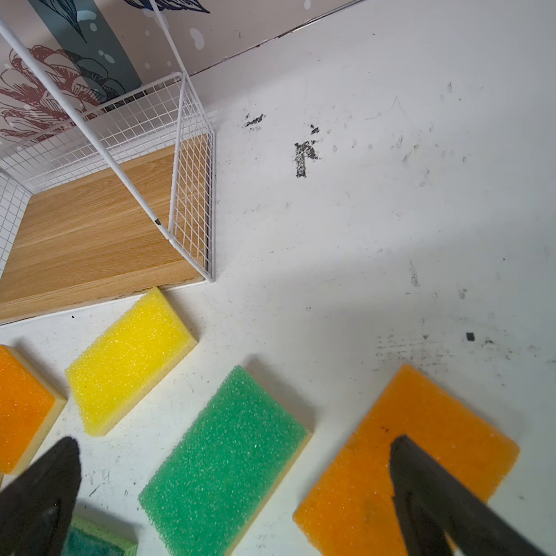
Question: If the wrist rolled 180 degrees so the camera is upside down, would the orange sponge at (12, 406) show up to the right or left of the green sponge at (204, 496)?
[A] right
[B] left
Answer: A

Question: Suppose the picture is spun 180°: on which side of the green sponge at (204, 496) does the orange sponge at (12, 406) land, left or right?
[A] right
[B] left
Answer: A

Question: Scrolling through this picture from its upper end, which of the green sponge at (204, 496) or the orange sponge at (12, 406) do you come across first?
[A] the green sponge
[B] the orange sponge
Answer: B

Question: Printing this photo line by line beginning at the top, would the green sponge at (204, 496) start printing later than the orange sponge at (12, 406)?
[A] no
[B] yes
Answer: B

